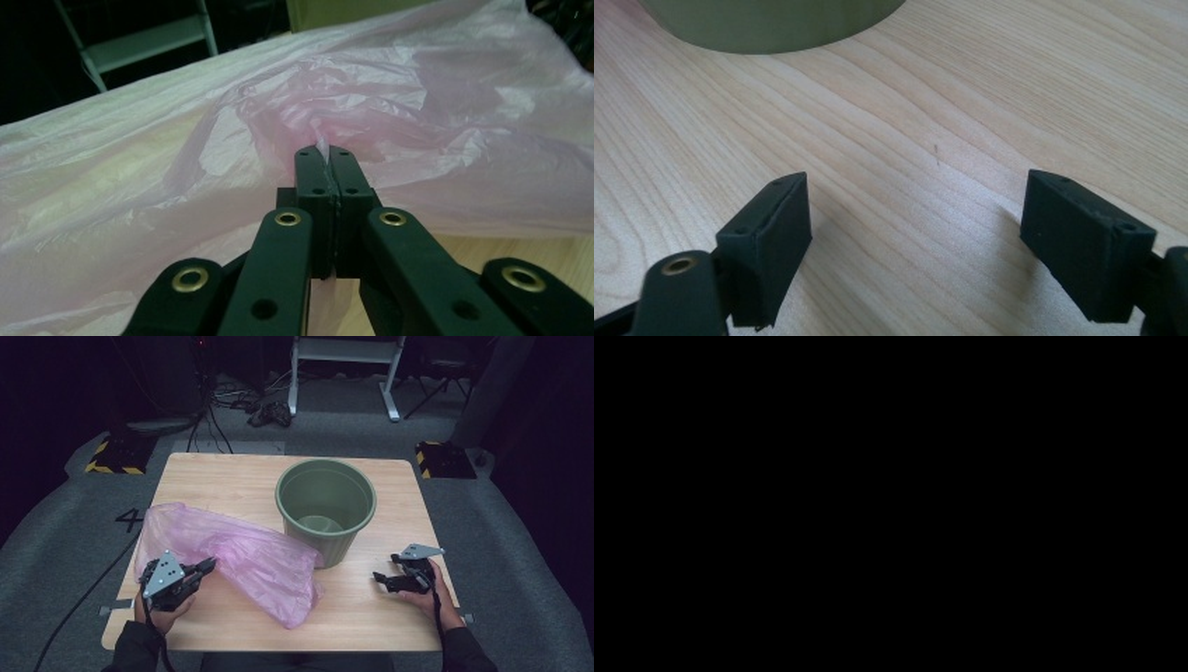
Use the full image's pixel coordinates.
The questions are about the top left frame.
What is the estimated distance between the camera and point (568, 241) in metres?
0.209

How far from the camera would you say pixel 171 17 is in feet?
6.298

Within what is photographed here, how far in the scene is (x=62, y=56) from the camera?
1618mm

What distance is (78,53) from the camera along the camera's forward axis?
1633 mm

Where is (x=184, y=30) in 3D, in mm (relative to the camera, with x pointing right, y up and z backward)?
(-723, 893, -1958)

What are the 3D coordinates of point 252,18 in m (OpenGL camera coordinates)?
(-0.279, 0.973, -1.977)

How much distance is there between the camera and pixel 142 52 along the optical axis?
5.955 feet

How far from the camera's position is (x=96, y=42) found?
174.5cm

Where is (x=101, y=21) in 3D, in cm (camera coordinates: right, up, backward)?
(-111.3, 83.7, -172.4)

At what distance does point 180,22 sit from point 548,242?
2193 mm

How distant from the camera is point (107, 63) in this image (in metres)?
1.703

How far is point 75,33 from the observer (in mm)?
1514

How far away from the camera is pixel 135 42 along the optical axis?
1.792 meters

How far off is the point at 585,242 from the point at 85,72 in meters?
2.092
